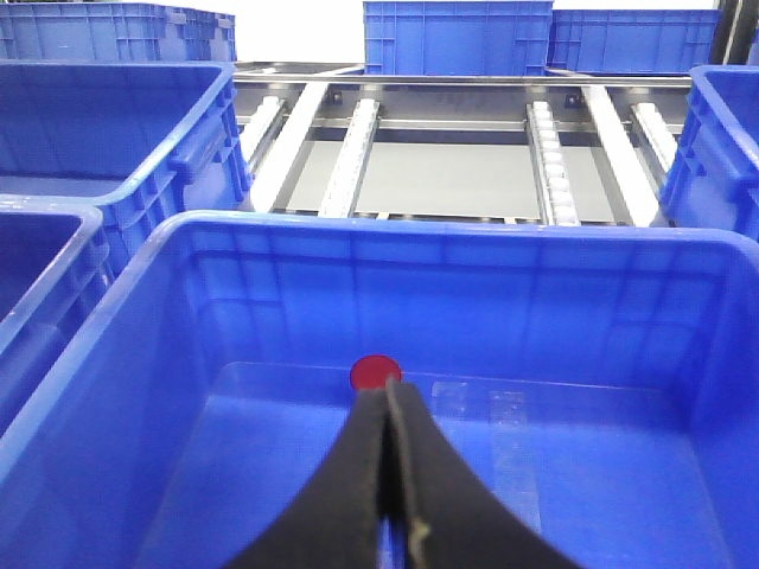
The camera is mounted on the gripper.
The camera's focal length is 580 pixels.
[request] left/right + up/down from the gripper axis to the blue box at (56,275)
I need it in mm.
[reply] In the end effector's frame, pointing the fingers straight at the blue box at (56,275) calls for a shift of 220 millimetres left and 71 millimetres down.
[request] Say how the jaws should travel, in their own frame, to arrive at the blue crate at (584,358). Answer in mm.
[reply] Go 167 millimetres right, 168 millimetres down and 334 millimetres forward.
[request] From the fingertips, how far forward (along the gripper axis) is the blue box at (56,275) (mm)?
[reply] I'd say 270 millimetres.
